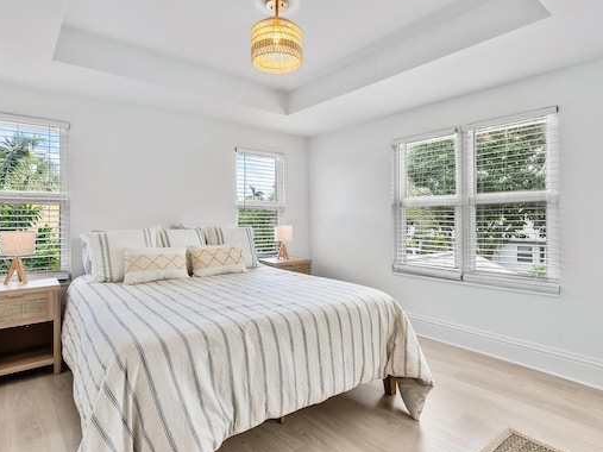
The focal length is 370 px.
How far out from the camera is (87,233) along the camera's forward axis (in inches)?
130

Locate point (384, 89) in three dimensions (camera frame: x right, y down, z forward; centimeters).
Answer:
(72, -117, 321)

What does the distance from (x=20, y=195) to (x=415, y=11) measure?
11.0 ft

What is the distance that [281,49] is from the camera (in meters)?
2.19

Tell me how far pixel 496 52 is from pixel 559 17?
1.49 ft

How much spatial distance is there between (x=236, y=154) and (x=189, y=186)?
27.2 inches

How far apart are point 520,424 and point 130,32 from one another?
11.9 feet

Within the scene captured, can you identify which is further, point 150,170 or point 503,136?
point 150,170

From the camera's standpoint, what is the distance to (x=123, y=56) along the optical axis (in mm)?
2983

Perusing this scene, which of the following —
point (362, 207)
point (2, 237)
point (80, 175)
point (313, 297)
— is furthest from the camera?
point (362, 207)

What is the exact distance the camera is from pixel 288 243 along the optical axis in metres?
4.88

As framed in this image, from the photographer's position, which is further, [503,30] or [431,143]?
[431,143]

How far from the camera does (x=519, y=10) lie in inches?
85.2

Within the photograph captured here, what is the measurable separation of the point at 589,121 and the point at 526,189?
0.61 metres

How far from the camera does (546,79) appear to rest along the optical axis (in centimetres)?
278

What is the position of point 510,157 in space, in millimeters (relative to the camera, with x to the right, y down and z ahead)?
(1729, -562, 3006)

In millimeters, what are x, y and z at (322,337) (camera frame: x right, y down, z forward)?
(118, 597, 1975)

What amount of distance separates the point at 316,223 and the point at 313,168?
2.41 feet

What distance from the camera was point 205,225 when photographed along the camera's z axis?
13.5ft

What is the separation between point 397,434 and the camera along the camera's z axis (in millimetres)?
1980

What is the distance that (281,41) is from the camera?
219 centimetres

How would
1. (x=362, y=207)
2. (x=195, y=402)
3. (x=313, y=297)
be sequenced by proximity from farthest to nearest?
(x=362, y=207) → (x=313, y=297) → (x=195, y=402)

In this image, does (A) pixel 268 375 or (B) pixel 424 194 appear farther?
(B) pixel 424 194
